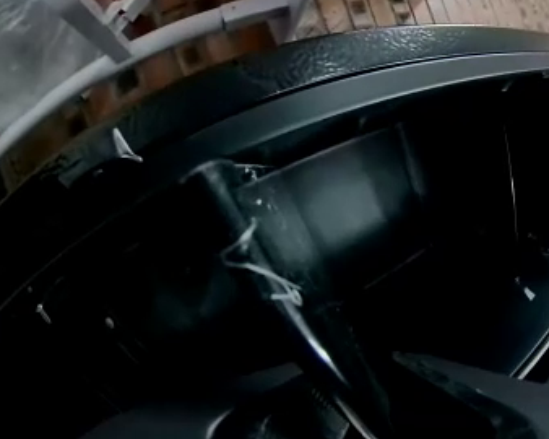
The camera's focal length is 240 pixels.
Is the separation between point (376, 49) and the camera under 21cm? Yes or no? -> yes
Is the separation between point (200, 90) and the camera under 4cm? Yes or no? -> no
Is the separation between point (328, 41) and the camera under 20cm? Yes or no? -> yes
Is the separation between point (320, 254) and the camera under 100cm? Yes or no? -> yes
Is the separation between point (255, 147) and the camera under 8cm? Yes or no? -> no
